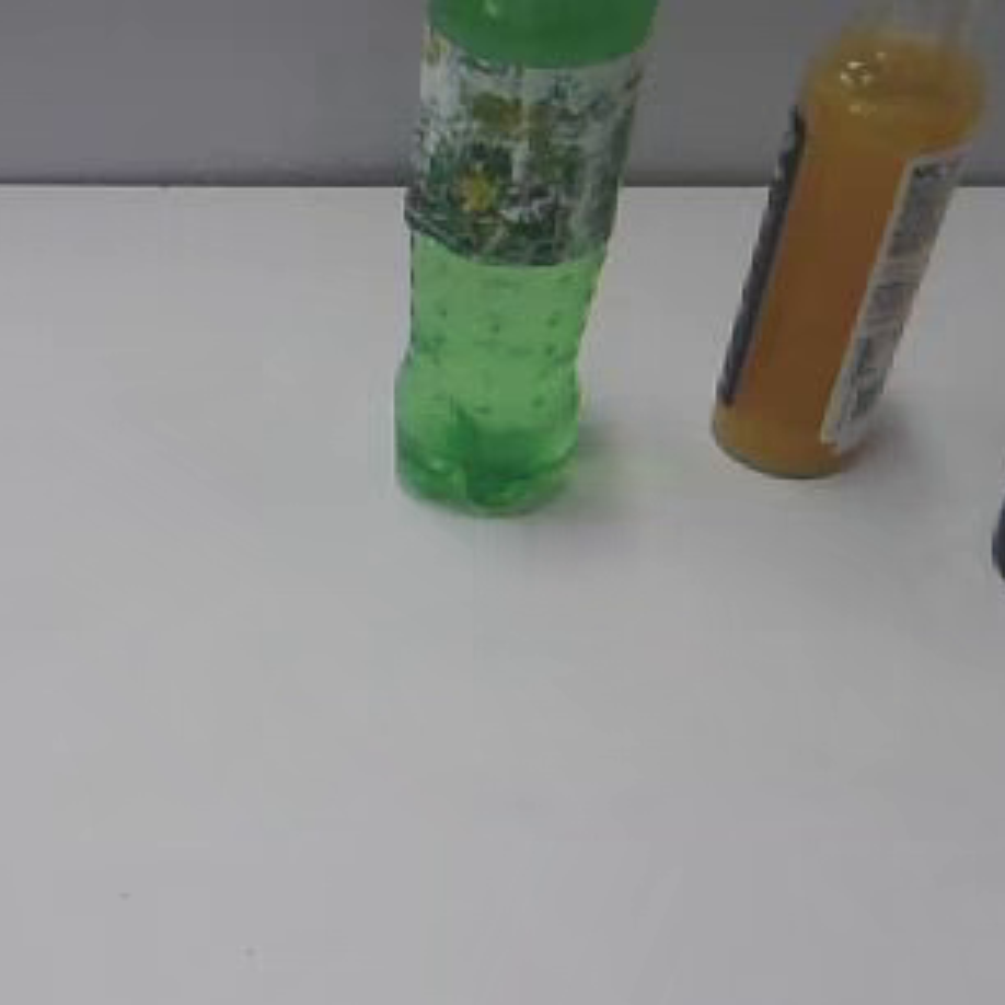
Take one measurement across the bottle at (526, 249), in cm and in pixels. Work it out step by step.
Physical size ≈ 5.6 cm
Endpoints: (412, 232), (601, 261)
Apparent size = sqrt((601 - 412)^2 + (261 - 232)^2) = 191 px
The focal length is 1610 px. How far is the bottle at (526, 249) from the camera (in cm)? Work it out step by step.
Distance from the camera = focal length * physical size / apparent size = 1610 * 5.6 / 191 = 47.2 cm
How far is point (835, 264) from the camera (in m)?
0.488
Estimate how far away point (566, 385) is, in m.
0.512
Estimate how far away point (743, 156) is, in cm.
67.3
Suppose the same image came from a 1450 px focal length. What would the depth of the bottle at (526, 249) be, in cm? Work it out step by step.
Distance from the camera = focal length * physical size / apparent size = 1450 * 5.6 / 191 = 42.5 cm
